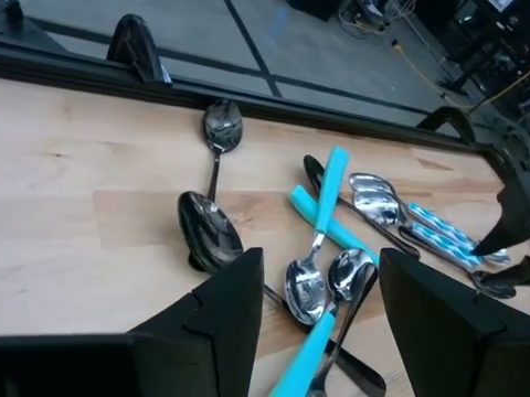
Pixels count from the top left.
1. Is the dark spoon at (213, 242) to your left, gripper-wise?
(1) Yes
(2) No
1
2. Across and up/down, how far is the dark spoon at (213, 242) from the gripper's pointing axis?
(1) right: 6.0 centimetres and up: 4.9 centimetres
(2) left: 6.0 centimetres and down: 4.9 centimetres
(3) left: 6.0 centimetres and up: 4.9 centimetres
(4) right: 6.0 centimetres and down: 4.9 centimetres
2
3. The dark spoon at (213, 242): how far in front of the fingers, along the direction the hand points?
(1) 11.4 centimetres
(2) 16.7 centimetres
1
